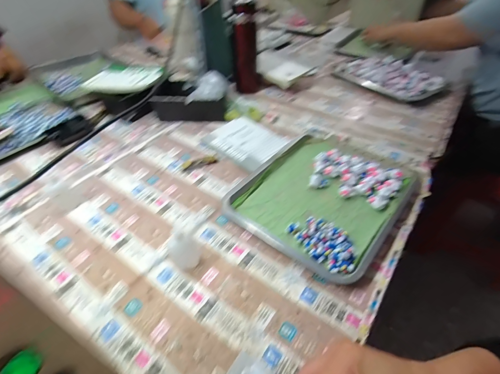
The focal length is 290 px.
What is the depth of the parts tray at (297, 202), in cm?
53.6
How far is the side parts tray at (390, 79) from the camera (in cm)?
80.3
